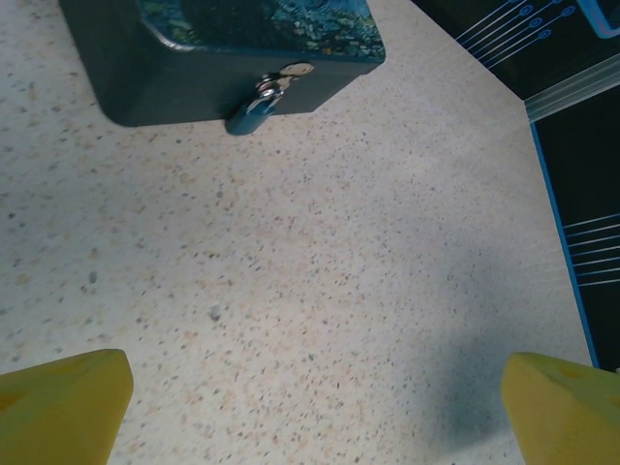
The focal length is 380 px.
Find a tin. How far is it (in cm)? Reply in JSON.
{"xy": [146, 68], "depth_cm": 16.2}
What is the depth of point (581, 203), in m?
0.693
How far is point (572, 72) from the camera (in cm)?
69.6
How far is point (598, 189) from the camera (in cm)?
67.7
